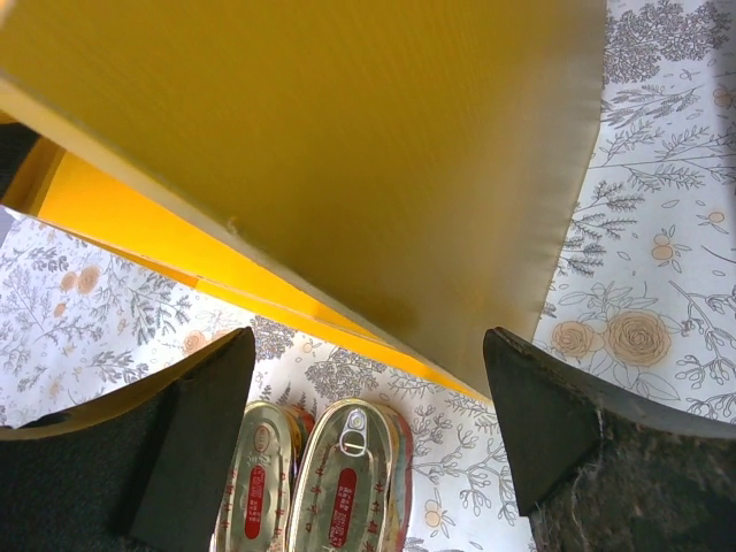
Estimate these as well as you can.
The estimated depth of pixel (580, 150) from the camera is 0.315 m.
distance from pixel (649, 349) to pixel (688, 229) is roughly 0.092 m
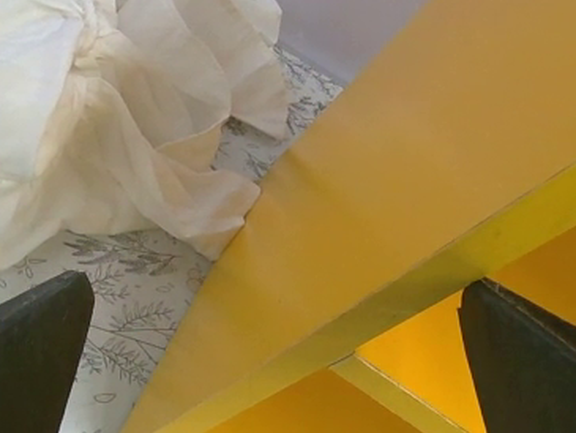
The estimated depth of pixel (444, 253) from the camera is 0.136 m.
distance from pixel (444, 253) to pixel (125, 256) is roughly 0.269 m
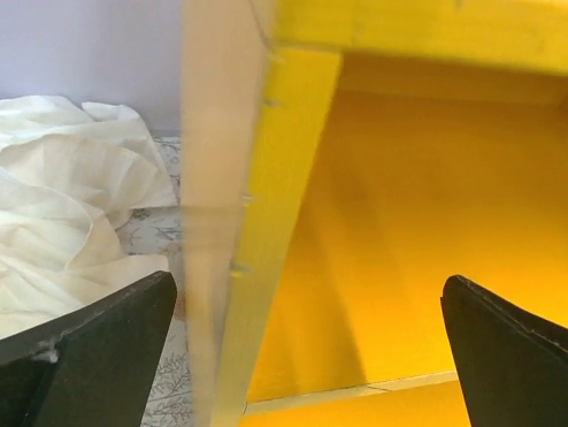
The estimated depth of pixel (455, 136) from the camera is 0.322 m.
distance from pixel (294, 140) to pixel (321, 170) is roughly 0.196 m
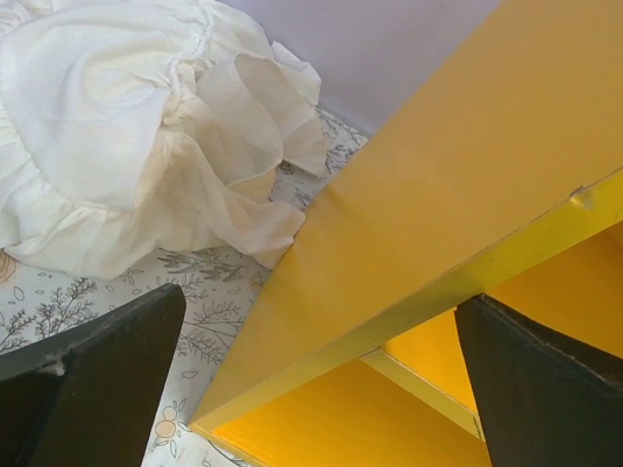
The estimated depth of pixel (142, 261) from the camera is 0.340 m.
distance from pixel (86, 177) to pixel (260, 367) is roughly 0.150 m
